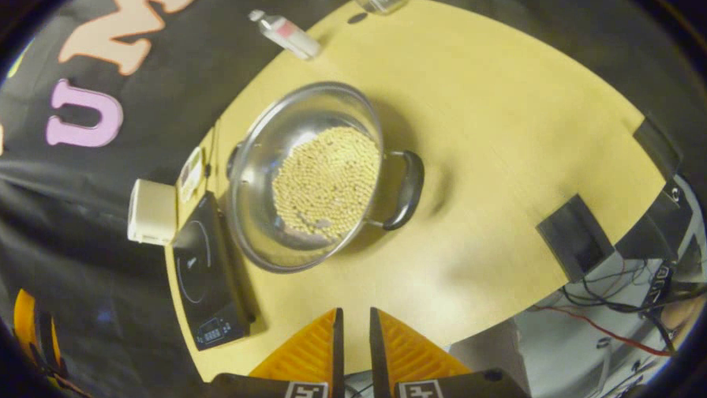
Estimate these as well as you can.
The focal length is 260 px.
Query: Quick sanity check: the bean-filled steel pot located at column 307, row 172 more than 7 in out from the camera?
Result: Yes
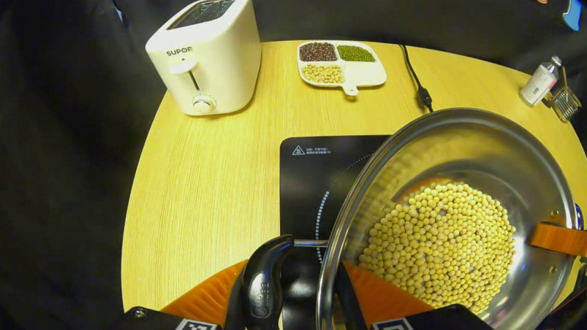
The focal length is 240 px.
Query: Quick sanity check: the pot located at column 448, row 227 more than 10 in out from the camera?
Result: No
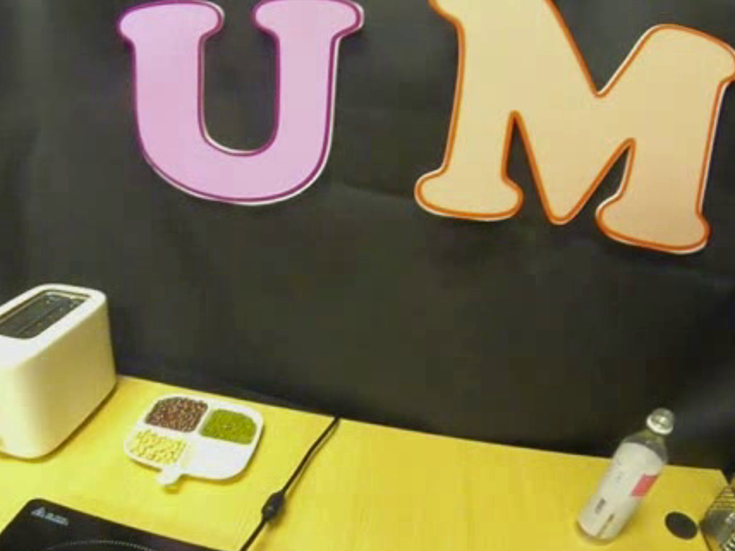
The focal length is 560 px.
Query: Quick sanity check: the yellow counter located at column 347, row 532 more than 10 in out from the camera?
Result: Yes
